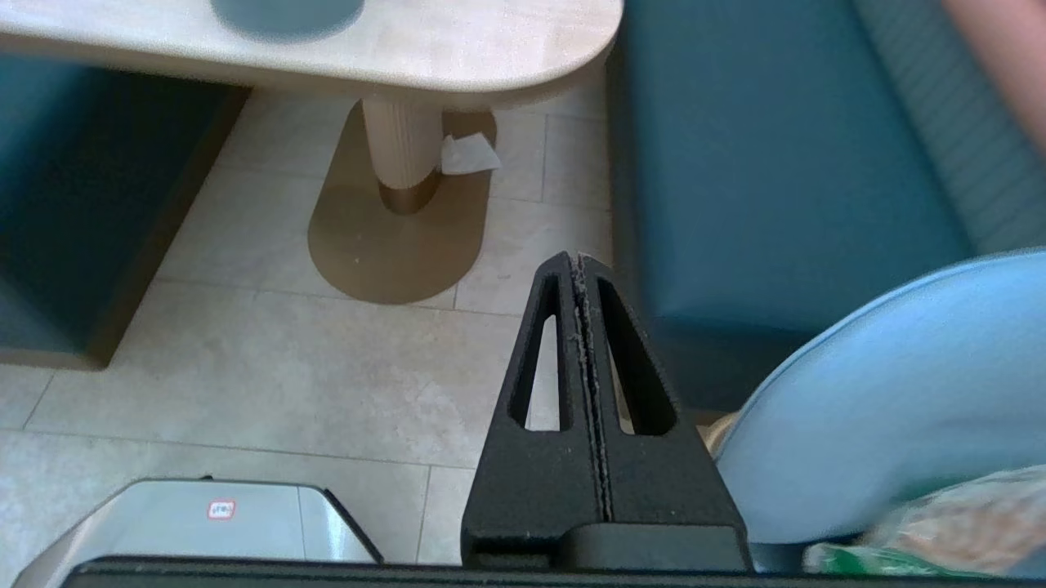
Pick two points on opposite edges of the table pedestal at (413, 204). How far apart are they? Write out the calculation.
Actual size: about 38.2 cm
Edge pixels: (321, 193), (485, 214)
Size in pixels = sqrt((485 - 321)^2 + (214 - 193)^2) = 165 px
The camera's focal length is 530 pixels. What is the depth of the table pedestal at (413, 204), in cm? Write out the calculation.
Depth = focal length * actual size / size in pixels = 530 * 38.2 / 165 = 122.7 cm
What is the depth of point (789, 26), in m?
0.995
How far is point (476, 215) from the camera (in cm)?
120.4
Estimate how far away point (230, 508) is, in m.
0.678
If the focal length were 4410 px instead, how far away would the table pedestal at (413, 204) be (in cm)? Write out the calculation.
Depth = focal length * actual size / size in pixels = 4410 * 38.2 / 165 = 1021.0 cm
